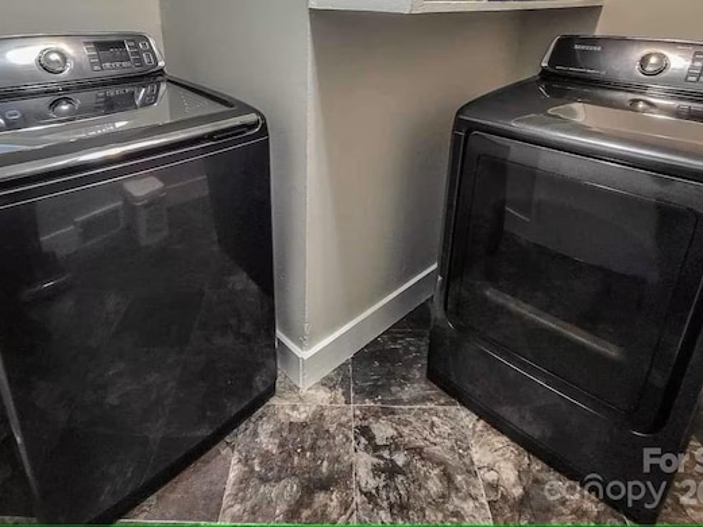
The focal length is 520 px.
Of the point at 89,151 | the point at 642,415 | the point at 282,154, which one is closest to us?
the point at 89,151

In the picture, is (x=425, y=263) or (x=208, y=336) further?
(x=425, y=263)

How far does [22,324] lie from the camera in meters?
0.80

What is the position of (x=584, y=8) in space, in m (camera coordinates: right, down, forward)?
(0.71, -0.77, 1.56)

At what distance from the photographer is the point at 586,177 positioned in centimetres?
97

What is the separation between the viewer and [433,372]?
1.47 meters

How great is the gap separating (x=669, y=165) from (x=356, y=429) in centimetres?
92

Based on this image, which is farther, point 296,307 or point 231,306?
point 296,307

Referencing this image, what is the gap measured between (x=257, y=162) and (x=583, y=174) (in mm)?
636

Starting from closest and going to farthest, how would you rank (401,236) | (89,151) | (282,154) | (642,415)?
(89,151) < (642,415) < (282,154) < (401,236)

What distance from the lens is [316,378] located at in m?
1.49

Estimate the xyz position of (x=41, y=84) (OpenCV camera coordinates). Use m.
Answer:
(-0.63, -0.36, 1.05)

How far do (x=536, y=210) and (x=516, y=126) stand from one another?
18 cm

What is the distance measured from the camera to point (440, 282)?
1.32 metres

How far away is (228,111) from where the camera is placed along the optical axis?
40.5 inches

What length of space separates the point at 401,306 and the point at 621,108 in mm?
915

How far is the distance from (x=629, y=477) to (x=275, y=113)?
1.11 m

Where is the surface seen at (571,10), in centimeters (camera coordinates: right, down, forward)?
(67, -78, 159)

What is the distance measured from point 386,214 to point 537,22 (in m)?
0.82

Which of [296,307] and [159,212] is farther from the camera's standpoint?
[296,307]

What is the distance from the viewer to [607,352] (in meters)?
1.06

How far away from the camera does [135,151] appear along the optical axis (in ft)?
2.80

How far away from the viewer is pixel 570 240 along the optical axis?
3.44 ft
